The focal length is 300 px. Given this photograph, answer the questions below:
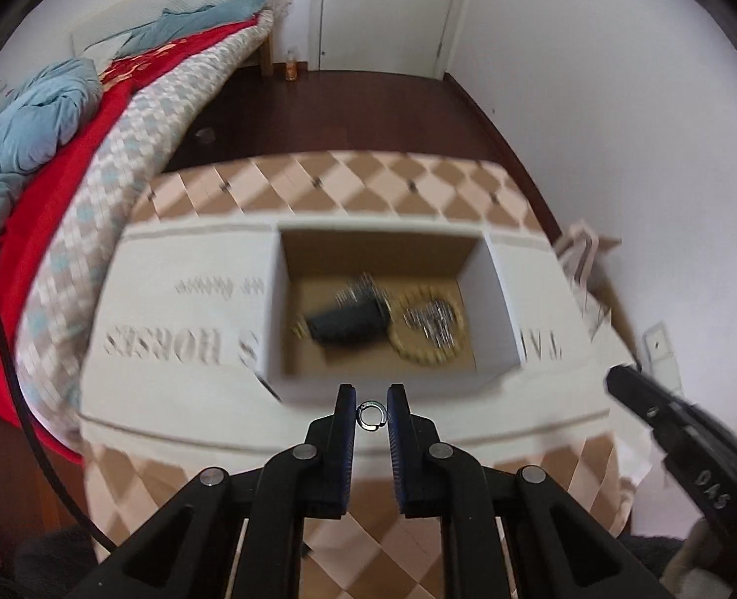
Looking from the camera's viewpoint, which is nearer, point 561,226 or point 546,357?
point 546,357

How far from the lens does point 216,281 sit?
10.80 inches

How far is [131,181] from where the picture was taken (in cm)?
36.3

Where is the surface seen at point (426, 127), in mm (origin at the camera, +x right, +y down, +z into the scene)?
(284, -851, 1302)

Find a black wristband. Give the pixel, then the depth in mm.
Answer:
[350, 319], 214 mm

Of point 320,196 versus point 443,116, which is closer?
point 320,196

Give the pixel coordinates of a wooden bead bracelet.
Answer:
(429, 354)

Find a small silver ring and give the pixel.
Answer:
(370,417)

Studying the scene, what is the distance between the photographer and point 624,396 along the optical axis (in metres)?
0.114

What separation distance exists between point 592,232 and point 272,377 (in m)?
0.756

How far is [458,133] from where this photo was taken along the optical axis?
1317 mm

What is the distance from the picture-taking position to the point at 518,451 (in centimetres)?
22.5

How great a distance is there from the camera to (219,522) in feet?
0.147

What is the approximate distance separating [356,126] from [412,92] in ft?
2.126

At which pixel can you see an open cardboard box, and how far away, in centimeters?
[502,299], 22.0 centimeters

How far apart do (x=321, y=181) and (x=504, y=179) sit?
0.280 meters

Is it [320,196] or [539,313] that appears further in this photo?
[320,196]

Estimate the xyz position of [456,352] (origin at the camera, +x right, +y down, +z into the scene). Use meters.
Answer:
(0.080, 0.048, 0.262)

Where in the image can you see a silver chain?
(431, 319)

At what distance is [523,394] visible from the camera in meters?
0.252

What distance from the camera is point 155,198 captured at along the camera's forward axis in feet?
1.065

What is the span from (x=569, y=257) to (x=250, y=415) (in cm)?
70.2
